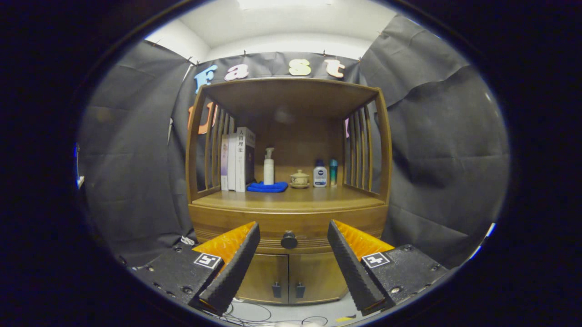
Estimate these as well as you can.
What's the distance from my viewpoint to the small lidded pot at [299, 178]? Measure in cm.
About 60.8 cm from the camera.
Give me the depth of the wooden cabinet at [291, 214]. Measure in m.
Looks like 0.319 m.
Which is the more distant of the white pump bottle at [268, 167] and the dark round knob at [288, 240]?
The white pump bottle is the more distant one.
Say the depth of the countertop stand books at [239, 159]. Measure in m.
Around 0.508 m.
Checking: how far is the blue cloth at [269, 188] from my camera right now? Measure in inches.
About 20.8 in.
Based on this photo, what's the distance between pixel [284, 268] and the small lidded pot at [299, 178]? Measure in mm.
~405 mm
